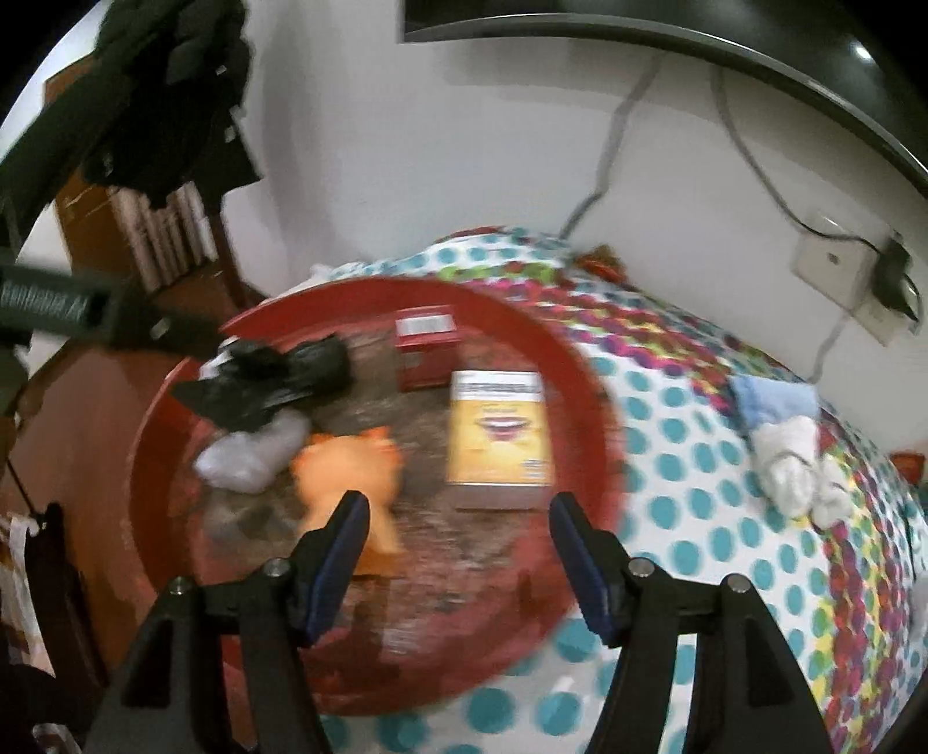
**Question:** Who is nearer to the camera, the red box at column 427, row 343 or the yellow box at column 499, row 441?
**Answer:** The yellow box.

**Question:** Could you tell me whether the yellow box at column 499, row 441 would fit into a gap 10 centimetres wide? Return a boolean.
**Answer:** True

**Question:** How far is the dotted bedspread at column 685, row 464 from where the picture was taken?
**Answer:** 21.7 centimetres.

